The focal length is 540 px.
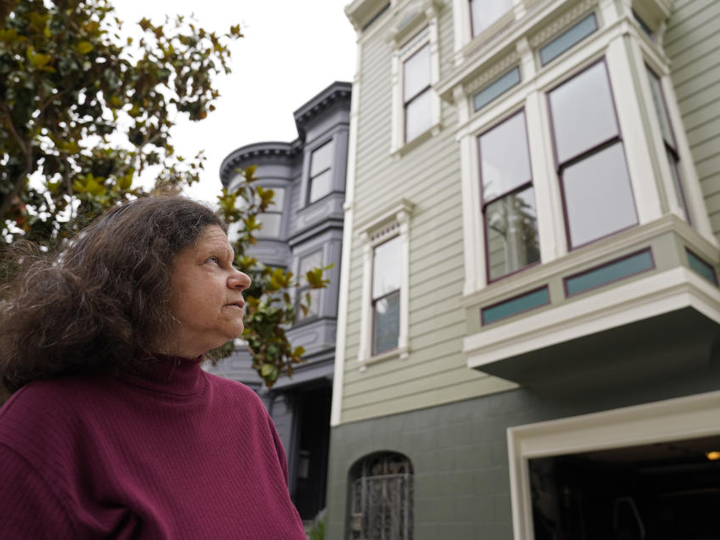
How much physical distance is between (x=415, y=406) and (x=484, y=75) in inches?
184

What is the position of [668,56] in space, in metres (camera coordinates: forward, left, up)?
(6.33, -3.67, 2.54)

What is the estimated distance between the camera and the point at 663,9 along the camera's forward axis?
6.31 metres

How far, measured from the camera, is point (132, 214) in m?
1.39

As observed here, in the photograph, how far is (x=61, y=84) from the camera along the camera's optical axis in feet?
15.4

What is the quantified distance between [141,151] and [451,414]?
482cm

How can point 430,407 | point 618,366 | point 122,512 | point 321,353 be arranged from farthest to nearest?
1. point 321,353
2. point 430,407
3. point 618,366
4. point 122,512

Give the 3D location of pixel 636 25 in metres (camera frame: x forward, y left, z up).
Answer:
(5.90, -3.06, 2.70)

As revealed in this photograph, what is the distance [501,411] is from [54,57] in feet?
18.9

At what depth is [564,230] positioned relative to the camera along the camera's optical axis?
5705 mm

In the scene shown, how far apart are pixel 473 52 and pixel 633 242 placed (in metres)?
4.52

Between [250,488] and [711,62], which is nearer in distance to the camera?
[250,488]

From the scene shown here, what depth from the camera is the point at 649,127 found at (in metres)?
5.29

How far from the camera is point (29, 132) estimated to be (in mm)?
4455

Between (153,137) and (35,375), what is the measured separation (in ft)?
17.0

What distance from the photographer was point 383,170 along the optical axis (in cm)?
987

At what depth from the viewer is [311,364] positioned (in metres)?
11.8

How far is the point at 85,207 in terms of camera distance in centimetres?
331

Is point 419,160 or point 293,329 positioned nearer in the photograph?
point 419,160

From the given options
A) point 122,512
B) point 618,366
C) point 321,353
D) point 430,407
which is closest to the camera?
point 122,512

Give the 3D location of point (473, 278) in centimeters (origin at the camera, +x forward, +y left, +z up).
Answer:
(648, -137, -10)

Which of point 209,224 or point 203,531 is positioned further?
point 209,224

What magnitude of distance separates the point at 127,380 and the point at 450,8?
1009 centimetres
